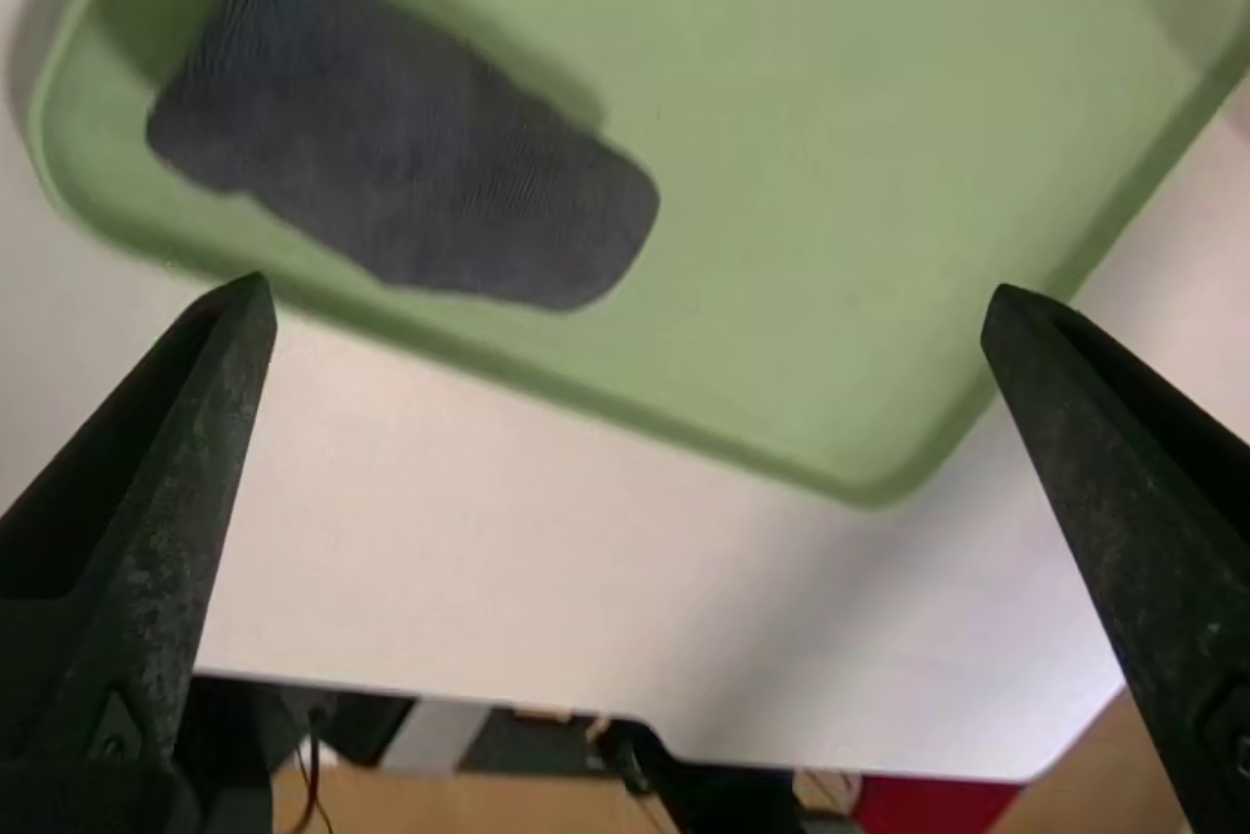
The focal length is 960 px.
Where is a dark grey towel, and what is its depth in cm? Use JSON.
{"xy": [333, 113], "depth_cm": 20.4}
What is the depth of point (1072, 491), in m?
0.103
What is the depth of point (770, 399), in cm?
38.3
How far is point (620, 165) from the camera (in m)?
0.260
